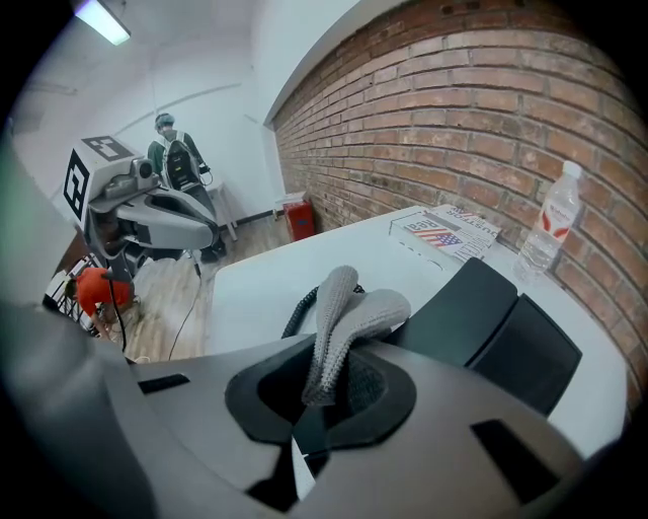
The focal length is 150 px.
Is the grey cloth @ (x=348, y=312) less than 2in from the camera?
no

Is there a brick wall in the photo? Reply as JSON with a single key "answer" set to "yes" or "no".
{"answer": "yes"}

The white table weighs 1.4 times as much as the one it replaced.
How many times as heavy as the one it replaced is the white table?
1.4 times

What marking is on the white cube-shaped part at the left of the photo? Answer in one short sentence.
It has black-and-white square marker patterns on its faces.

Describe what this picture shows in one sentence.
A wide-angle view from a gripper shows a grey fabric item held over a white table with a box and a bottle on it, while people and other equipment are visible in the room behind.

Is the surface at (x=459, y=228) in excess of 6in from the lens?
yes

